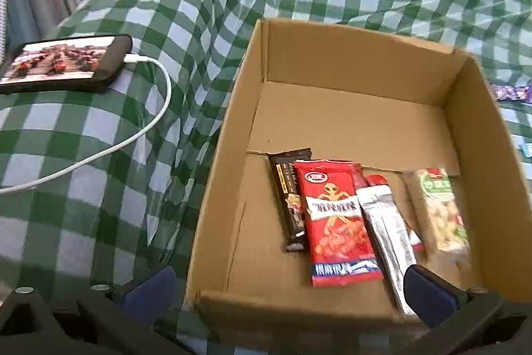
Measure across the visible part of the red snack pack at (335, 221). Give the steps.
Actual size ≈ 5.5 cm
Edge pixels: (306, 226), (363, 217)
Apparent size = √((363 - 306)² + (226 - 217)²) = 58 px
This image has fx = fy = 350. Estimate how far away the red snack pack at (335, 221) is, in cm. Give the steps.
Depth = focal length · actual size / apparent size = 350 · 5.5 / 58 = 33.2 cm
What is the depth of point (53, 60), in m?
0.270
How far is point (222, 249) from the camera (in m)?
0.290
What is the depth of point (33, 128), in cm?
23.5
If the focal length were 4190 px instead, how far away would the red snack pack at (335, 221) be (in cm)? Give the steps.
Depth = focal length · actual size / apparent size = 4190 · 5.5 / 58 = 397.3 cm
